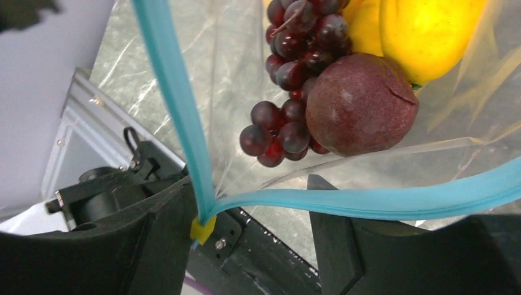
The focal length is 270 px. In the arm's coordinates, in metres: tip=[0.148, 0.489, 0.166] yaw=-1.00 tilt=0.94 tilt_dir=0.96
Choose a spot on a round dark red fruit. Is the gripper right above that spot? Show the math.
Round dark red fruit: at (255, 139)
Where the gripper would land: (324, 160)
Gap right in the image ≈ -0.016 m
Gap up in the image ≈ 0.022 m
Image right, in the arm's axes = (cos(yaw), sin(yaw)) = (cos(-1.00), sin(-1.00)) = (0.540, -0.841)
Image up, in the arm's axes = (-sin(yaw), cos(yaw)) = (0.841, 0.540)
Move = gap right × image right + gap up × image up = -0.016 × (0.540, -0.841) + 0.022 × (0.841, 0.540) = (0.010, 0.025) m
Goal = tip + move = (0.148, 0.489) + (0.010, 0.025) = (0.158, 0.514) m
Distance to move = √(0.010² + 0.025²) = 0.027 m
Lined up (within 0.02 m)? 0.027 ≥ 0.02, so no
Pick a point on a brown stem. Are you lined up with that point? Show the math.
Brown stem: at (277, 31)
Where the gripper would land: (324, 160)
Gap right in the image ≈ -0.004 m
Gap up in the image ≈ 0.098 m
Image right, in the arm's axes = (cos(yaw), sin(yaw)) = (cos(-1.00), sin(-1.00)) = (0.540, -0.841)
Image up, in the arm's axes = (-sin(yaw), cos(yaw)) = (0.841, 0.540)
Move = gap right × image right + gap up × image up = -0.004 × (0.540, -0.841) + 0.098 × (0.841, 0.540) = (0.080, 0.056) m
Goal = tip + move = (0.148, 0.489) + (0.080, 0.056) = (0.228, 0.545) m
Distance to move = √(0.080² + 0.056²) = 0.098 m
Lined up (within 0.02 m)? 0.098 ≥ 0.02, so no
